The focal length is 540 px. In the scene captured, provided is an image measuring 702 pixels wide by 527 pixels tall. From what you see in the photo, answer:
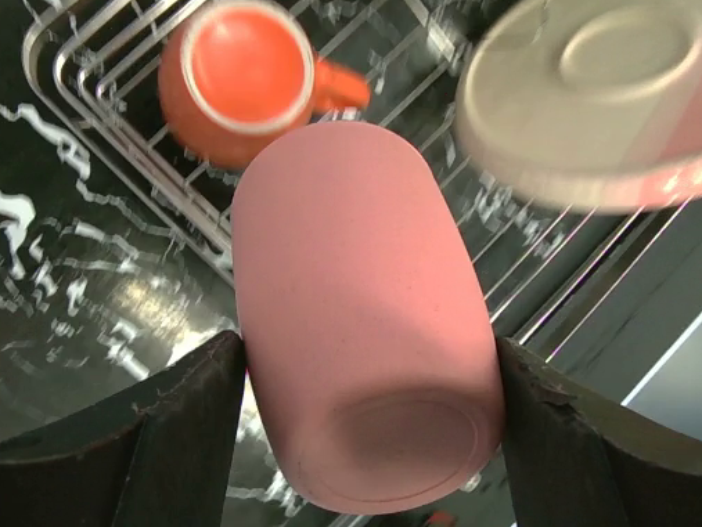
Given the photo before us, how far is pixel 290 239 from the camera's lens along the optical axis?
13.8cm

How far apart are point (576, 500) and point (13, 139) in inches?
14.28

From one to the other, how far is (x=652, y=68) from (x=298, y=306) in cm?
26.6

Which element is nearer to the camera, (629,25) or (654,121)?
(654,121)

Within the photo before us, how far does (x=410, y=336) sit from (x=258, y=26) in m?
0.181

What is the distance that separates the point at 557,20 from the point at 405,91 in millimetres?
112

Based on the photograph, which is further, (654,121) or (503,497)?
(503,497)

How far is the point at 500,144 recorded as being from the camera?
11.97 inches

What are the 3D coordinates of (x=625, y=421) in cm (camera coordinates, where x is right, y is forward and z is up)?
(4.4, 8.4, -2.6)

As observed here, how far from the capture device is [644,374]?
489 mm

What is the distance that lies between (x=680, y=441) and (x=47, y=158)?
364mm

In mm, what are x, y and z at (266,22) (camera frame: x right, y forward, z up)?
(-37, 240, 106)

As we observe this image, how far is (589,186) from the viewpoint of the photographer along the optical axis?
26.4 cm

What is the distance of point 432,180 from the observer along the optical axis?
163 millimetres

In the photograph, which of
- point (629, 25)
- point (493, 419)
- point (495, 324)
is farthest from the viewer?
point (495, 324)

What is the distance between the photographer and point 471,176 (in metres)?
0.419

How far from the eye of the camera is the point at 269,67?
24.3 cm

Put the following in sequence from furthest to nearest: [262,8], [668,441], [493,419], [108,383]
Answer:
1. [108,383]
2. [262,8]
3. [493,419]
4. [668,441]

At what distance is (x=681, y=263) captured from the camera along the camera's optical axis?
484 mm

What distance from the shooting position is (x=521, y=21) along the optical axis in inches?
13.96

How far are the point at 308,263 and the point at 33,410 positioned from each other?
0.311m

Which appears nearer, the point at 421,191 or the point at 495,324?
the point at 421,191

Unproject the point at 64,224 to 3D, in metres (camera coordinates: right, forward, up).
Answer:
(-0.179, 0.346, 0.024)
